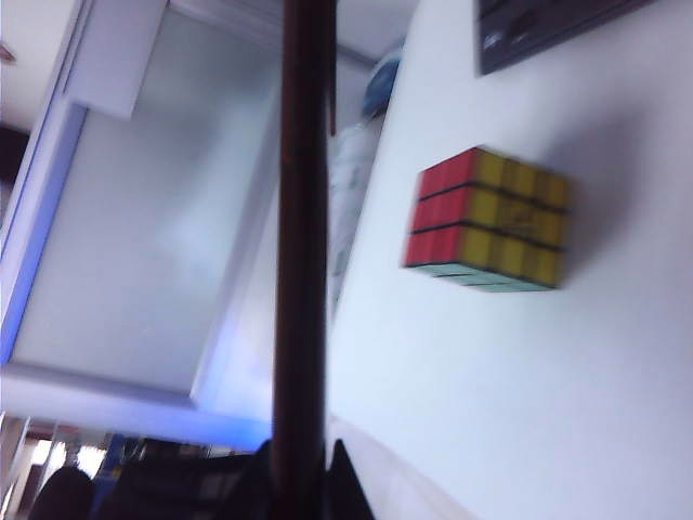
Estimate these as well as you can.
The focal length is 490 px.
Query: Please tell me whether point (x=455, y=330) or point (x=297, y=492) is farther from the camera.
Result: Point (x=455, y=330).
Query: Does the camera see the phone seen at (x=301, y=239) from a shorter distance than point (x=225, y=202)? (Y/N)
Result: Y.
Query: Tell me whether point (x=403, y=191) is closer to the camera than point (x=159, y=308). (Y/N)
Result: Y.
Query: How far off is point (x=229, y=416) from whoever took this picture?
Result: 0.717 metres.
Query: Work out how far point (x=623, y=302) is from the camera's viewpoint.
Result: 0.206 metres.
